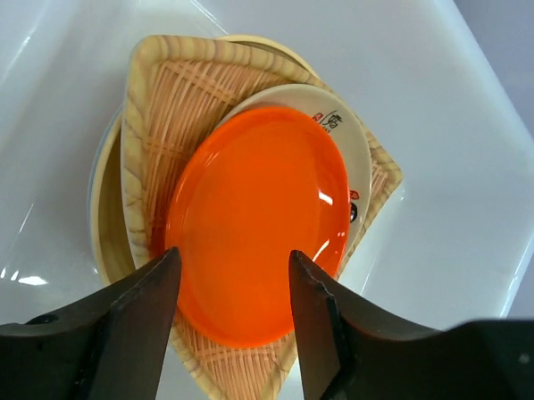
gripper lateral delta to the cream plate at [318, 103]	Right: 5 cm
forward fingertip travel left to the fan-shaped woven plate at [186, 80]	7 cm
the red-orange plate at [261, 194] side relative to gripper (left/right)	Right
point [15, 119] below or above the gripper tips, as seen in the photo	Above
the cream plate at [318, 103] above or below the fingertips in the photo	Above
